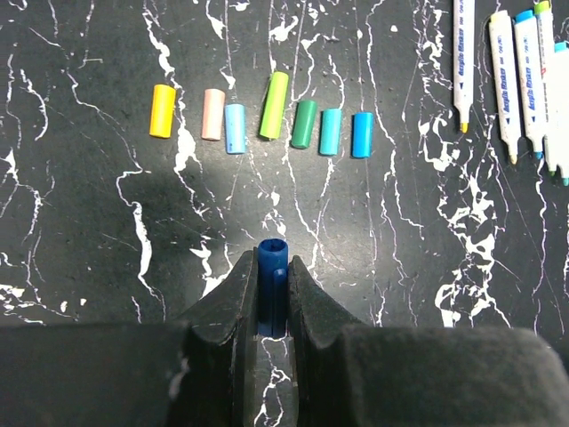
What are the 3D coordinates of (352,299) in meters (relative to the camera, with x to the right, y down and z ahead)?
(0.057, 0.064, 0.265)

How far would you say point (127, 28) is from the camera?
209 millimetres

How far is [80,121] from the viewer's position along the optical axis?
8.29 inches

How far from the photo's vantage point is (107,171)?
0.218 metres

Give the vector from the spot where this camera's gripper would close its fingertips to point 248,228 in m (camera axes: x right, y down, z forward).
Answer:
(-0.019, -0.010, 0.092)

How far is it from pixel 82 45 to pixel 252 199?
0.455ft

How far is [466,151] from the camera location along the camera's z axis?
0.884 feet

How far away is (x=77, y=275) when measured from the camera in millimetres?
222

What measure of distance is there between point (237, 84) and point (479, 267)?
0.784 ft

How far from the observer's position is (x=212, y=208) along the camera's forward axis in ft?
0.769

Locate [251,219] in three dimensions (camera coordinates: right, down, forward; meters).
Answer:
(-0.019, 0.002, 0.241)

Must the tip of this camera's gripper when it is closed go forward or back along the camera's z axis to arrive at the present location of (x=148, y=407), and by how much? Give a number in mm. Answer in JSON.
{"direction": "back", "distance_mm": 116}

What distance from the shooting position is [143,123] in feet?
0.716

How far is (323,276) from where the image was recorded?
0.845 ft

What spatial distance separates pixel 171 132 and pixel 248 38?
0.259ft

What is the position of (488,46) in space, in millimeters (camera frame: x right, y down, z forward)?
(160, -129, 262)

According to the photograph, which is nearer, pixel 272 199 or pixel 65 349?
pixel 65 349

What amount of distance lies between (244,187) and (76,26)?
13.8 centimetres

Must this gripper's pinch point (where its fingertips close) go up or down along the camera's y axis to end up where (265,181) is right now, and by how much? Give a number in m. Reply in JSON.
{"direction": "up", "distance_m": 0.042}

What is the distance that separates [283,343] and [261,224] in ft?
0.299

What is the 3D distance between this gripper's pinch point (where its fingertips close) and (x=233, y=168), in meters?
0.102

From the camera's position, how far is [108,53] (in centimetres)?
20.9

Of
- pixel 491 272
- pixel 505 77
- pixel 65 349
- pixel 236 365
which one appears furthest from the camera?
pixel 491 272

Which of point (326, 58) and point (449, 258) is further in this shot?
point (449, 258)

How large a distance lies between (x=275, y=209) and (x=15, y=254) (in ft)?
0.543

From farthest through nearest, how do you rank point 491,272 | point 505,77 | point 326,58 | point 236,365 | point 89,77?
point 491,272 → point 505,77 → point 326,58 → point 89,77 → point 236,365
